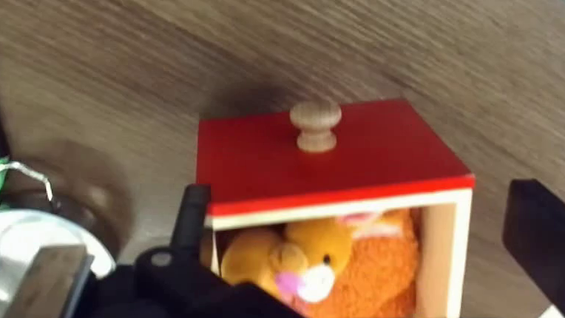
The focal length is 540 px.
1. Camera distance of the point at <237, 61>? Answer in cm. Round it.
29 centimeters, roughly.
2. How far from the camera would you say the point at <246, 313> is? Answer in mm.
Approximately 89 millimeters.
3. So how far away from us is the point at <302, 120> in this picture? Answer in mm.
Approximately 225 millimeters.
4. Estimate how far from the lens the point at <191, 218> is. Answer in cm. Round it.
About 13 centimeters.
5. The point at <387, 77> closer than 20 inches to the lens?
yes
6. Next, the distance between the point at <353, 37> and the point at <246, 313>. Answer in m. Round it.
Around 0.22 meters, point to point.
